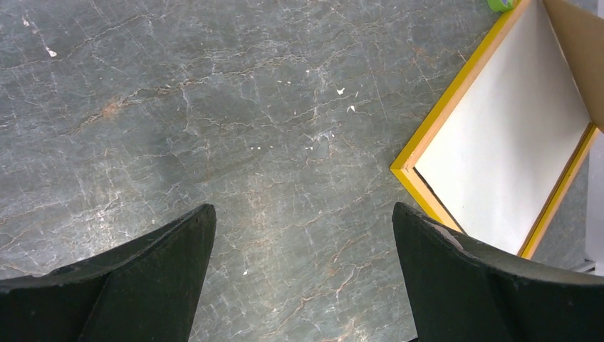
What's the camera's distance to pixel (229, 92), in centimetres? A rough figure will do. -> 30 cm
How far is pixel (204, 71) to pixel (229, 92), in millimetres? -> 29 mm
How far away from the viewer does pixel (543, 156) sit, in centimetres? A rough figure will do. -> 55 cm
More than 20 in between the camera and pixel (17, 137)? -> no
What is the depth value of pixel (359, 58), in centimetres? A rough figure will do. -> 36 cm
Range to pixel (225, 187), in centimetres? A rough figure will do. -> 31 cm
